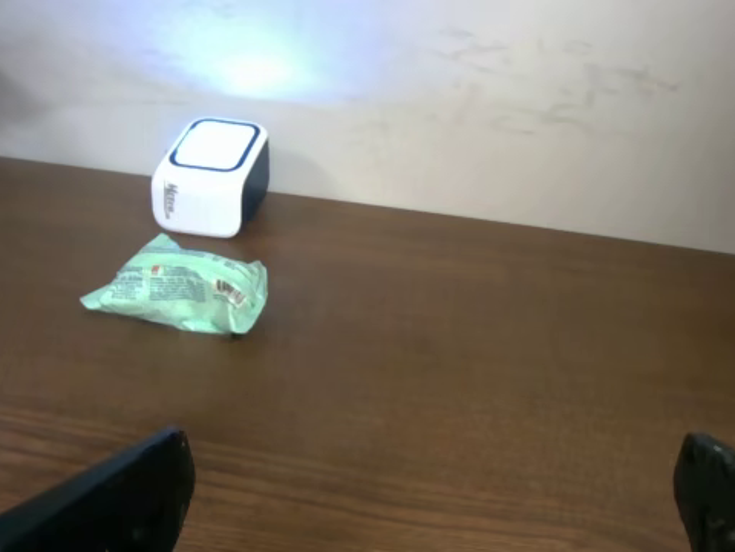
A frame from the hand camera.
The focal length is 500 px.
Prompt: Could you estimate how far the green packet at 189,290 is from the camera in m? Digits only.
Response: 0.354

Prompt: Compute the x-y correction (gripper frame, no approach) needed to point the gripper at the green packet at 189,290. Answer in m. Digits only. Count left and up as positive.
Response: +0.175, -0.086

